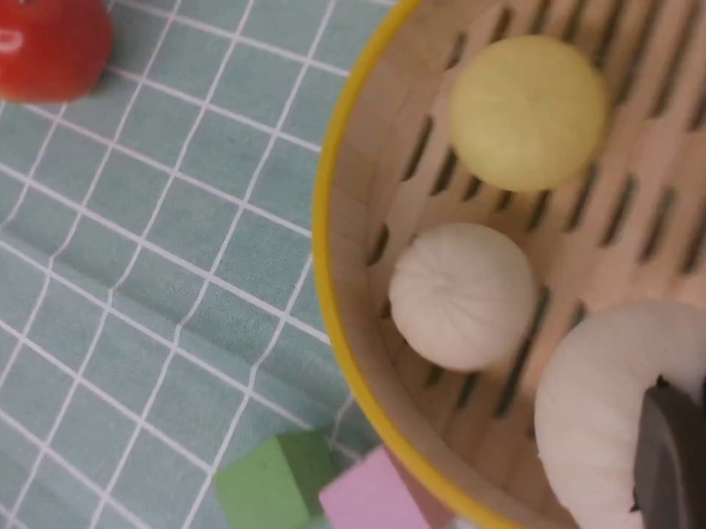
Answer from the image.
How wide does the yellow bun located at <528, 92> measure?
Answer:
5.4 cm
Report the depth value at the yellow bun located at <528, 92>.
Answer:
22.3 cm
